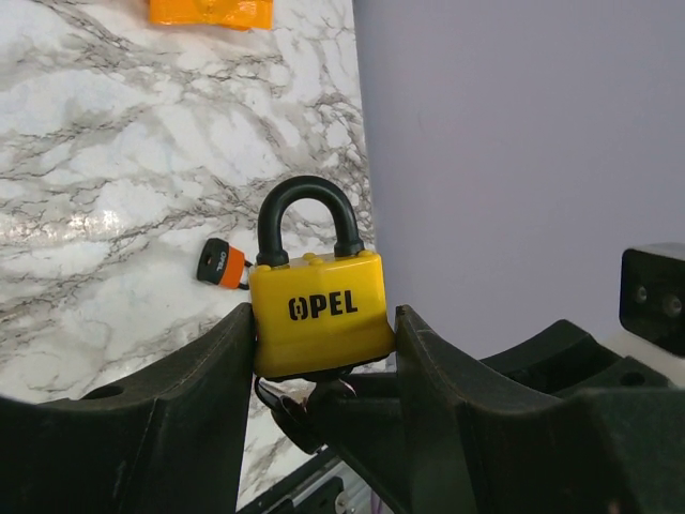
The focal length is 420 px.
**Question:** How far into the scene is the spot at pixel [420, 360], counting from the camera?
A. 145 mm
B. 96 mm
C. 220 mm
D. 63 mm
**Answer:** B

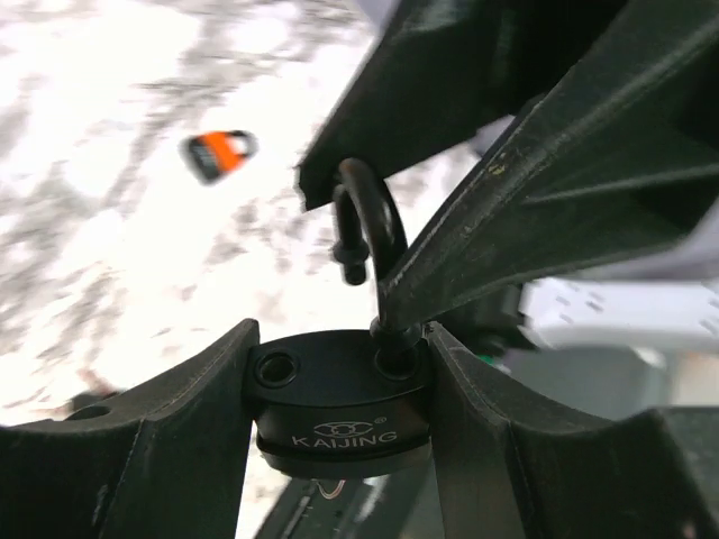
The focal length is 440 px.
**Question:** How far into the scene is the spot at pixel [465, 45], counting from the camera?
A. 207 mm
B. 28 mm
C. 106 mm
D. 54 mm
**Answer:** C

